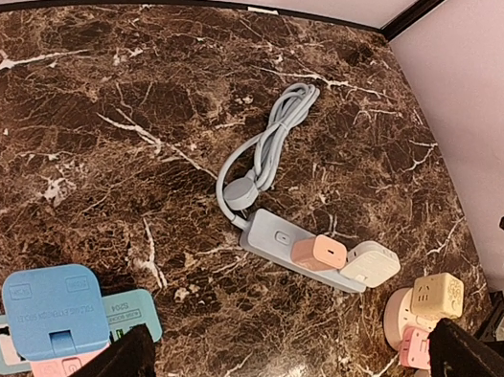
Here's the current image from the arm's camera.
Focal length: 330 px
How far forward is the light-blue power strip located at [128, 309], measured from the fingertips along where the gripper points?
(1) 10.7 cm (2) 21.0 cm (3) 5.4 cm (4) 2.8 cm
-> 1
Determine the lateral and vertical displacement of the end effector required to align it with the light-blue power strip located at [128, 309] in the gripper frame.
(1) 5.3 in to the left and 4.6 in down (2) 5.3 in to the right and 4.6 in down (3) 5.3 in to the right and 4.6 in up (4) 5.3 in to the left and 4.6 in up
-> 1
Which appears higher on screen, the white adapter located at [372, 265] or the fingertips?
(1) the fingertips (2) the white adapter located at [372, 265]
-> 2
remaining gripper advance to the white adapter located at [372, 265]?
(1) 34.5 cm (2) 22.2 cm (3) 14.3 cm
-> 2
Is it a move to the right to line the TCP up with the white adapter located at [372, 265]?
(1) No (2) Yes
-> 2
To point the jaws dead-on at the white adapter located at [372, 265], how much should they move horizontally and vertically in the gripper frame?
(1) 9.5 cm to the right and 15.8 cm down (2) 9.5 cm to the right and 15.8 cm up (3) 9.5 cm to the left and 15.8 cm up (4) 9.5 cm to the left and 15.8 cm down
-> 1
